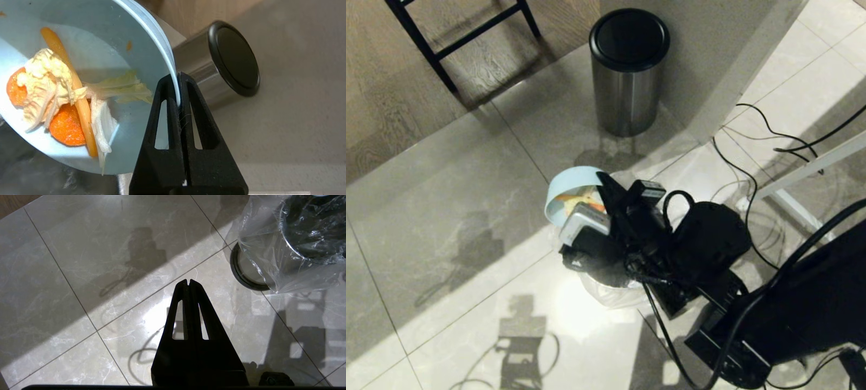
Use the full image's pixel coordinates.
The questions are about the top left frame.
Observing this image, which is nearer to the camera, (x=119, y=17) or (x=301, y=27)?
(x=119, y=17)

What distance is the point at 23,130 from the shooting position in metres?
0.14

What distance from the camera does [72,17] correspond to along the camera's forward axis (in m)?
0.13

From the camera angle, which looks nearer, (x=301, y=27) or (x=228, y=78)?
(x=228, y=78)

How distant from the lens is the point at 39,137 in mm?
147

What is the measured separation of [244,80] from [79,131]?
463mm

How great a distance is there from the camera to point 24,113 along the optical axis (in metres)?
0.14

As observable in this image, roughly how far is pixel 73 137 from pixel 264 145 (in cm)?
50.9

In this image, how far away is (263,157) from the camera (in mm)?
542

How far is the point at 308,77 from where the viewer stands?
0.55m

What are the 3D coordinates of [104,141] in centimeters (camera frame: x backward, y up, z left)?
(-14.8, -3.1, 4.8)

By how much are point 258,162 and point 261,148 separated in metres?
0.04

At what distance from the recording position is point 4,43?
125mm

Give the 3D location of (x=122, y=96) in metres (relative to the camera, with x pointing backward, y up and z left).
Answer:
(-0.154, 0.001, 0.037)

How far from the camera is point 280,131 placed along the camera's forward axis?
53.7 centimetres

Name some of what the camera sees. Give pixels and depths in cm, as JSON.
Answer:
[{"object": "tilted pale blue glossy bowl", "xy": [9, 27], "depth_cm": 12.1}]
